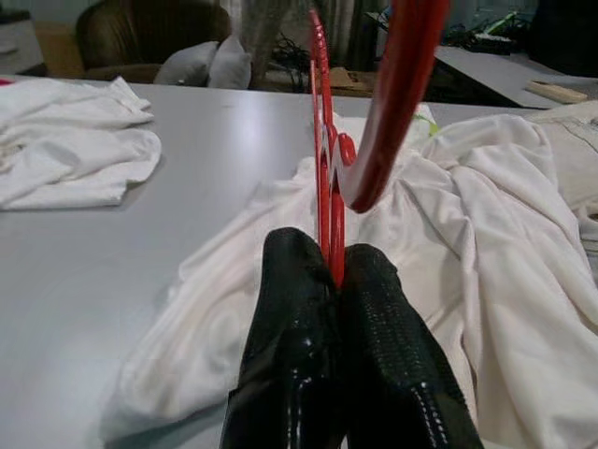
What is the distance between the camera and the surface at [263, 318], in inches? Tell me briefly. Maybe 2.5 inches.
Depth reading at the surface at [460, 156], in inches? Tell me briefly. I'd estimate 12.7 inches.
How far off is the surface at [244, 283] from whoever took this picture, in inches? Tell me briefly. It's roughly 10.8 inches from the lens.
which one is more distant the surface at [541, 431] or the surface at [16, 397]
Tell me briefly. My answer is the surface at [16, 397].
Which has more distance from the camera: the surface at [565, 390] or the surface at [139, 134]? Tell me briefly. The surface at [139, 134] is deeper.
